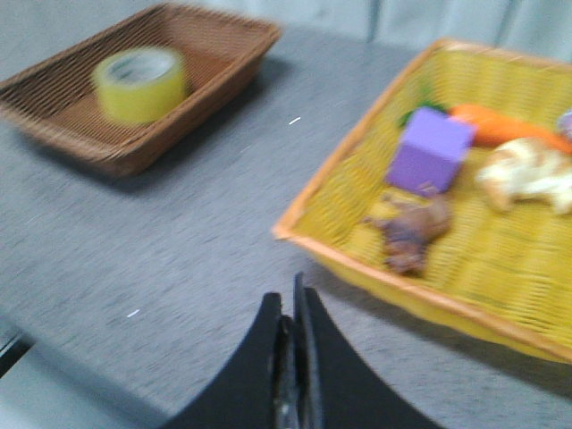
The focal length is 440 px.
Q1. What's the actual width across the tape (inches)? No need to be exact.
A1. 4 inches

